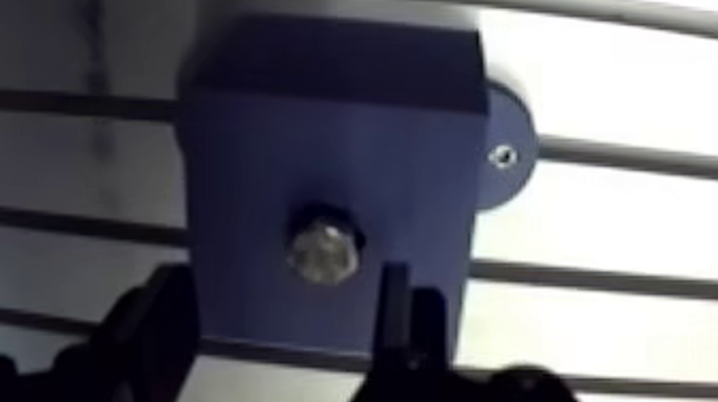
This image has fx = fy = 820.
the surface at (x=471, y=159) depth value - 20 centimeters
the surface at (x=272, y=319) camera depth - 22 centimeters
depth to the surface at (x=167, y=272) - 17 centimeters
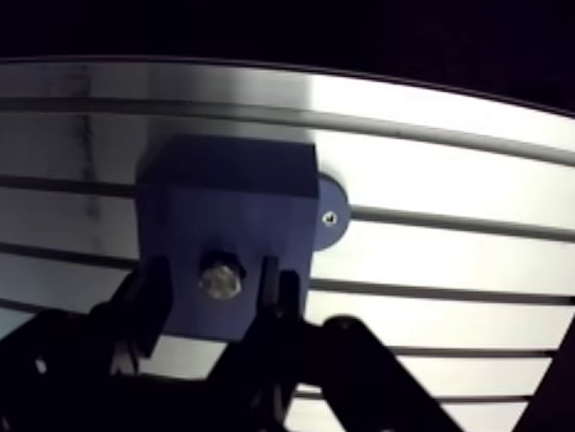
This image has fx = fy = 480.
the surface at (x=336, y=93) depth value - 24 centimeters
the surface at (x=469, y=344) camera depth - 30 centimeters
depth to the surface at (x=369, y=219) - 27 centimeters
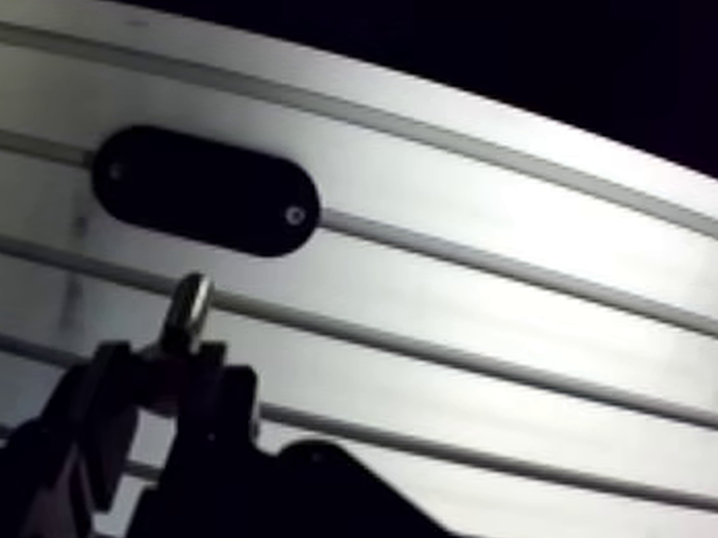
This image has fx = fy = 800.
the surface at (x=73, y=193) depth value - 35 centimeters
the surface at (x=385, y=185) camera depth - 36 centimeters
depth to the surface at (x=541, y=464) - 40 centimeters
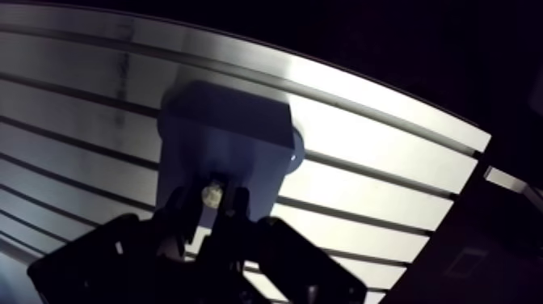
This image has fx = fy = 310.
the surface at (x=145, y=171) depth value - 27 centimeters
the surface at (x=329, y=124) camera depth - 24 centimeters
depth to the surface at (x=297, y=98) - 23 centimeters
